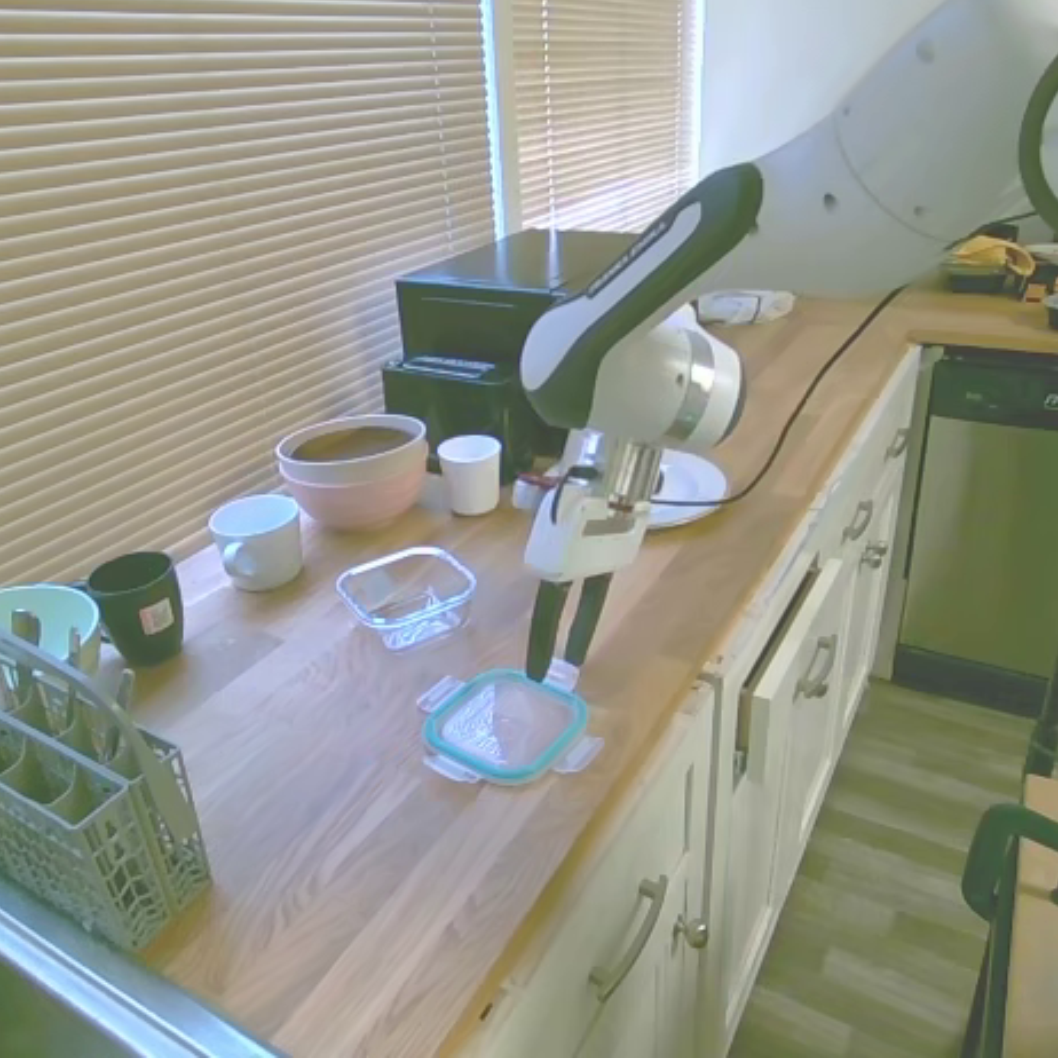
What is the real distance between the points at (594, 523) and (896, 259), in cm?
35.0
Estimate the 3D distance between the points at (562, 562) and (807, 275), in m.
0.306
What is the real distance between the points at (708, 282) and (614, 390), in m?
0.125
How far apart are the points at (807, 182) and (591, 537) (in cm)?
36.0
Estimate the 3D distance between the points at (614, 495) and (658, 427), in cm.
11.7
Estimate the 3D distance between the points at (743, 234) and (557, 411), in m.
0.197
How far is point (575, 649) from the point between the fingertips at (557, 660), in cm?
4.0
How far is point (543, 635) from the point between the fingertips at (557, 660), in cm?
6.3
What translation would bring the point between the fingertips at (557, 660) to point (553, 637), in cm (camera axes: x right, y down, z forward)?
-0.7, -3.0, -5.7
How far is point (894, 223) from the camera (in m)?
0.492
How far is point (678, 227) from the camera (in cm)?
57.1
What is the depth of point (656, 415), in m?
0.689
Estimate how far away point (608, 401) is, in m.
0.674
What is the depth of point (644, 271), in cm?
59.2
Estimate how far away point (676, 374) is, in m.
0.681
